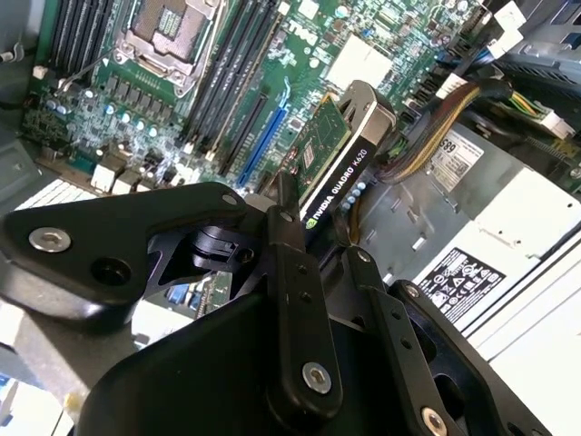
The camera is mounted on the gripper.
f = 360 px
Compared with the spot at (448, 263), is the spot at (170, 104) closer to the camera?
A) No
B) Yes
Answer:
A)
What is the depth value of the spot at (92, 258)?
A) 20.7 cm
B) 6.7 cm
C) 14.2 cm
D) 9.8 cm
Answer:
B)
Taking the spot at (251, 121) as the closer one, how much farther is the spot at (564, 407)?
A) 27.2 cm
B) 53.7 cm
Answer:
A)
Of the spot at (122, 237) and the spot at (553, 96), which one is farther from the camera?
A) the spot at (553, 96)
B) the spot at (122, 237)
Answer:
A)
